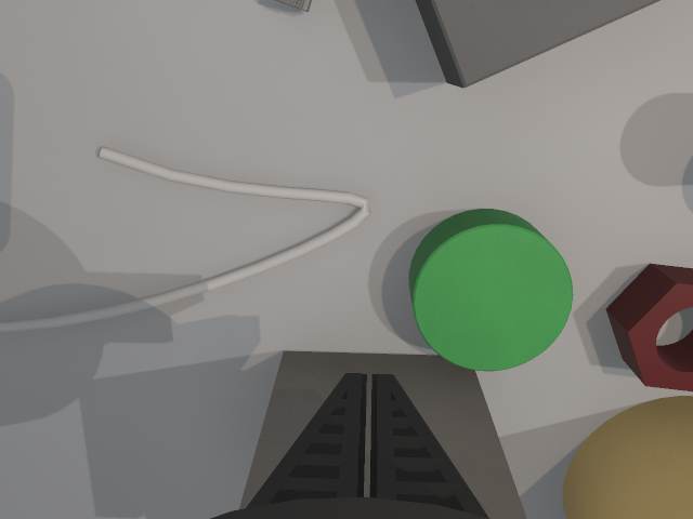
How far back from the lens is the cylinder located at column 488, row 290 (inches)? 7.9in
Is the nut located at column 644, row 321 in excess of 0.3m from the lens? no
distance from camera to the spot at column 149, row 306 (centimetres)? 22.5cm
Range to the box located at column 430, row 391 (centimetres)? 20.5cm
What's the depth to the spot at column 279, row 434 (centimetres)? 18.1cm
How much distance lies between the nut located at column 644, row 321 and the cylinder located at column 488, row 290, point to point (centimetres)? 5.4cm
